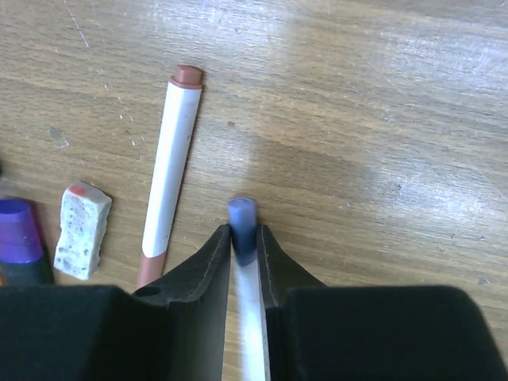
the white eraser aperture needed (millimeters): 21
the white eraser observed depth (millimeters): 149
